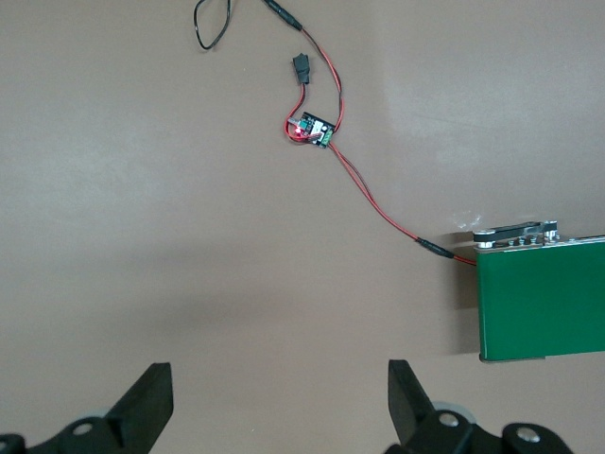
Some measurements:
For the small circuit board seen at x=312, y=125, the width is 3.4 centimetres.
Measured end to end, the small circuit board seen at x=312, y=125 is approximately 5.0 centimetres.
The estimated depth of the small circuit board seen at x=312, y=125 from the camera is 51.4 centimetres.
